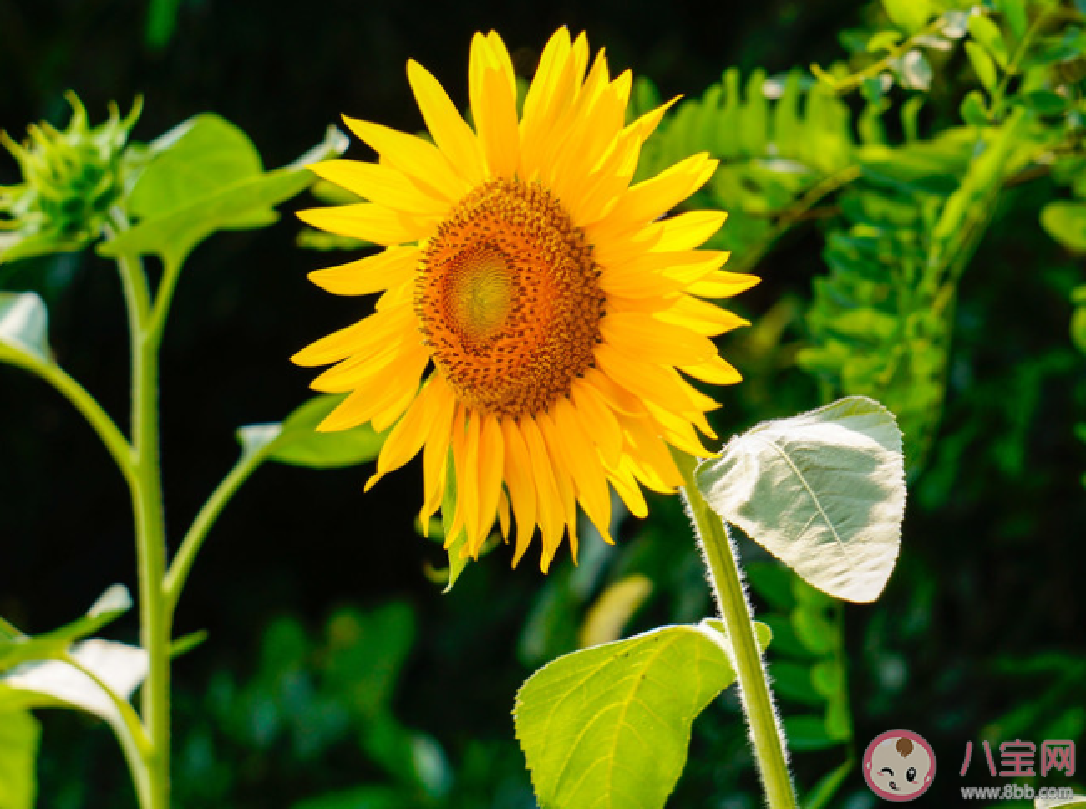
What's the depth to the spot at pixel [1071, 223], in inches?
24.7
Depth reading at the brown disc florets, in inches?
19.7
Quick one: depth of the large green leaf at [209, 191], in inches?
25.9
Need to know if the plant branch at [206, 525] is further from the camera than the yellow petal at [545, 490]. Reply YES or NO.
YES.
Less than 40 inches between the lens and the sunflower? Reply YES or NO.
YES.
